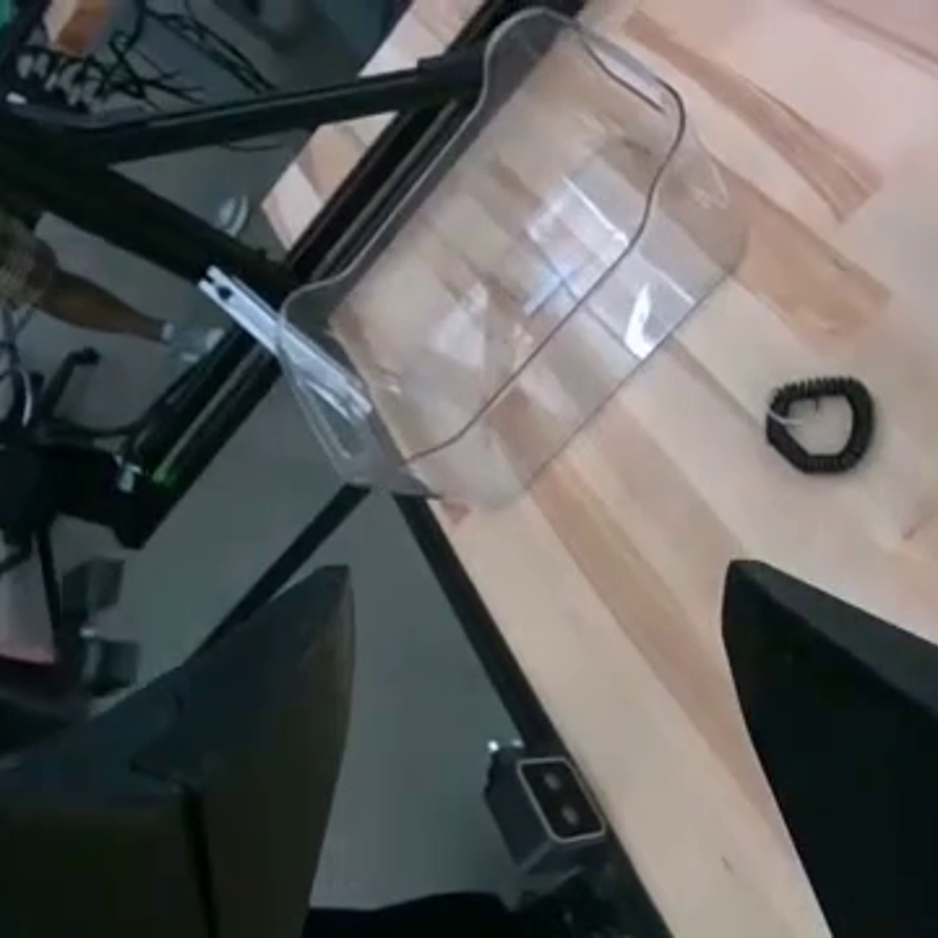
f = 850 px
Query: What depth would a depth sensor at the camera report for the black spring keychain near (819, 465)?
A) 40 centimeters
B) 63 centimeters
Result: A)
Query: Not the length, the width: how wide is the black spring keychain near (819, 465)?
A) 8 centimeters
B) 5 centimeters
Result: B)
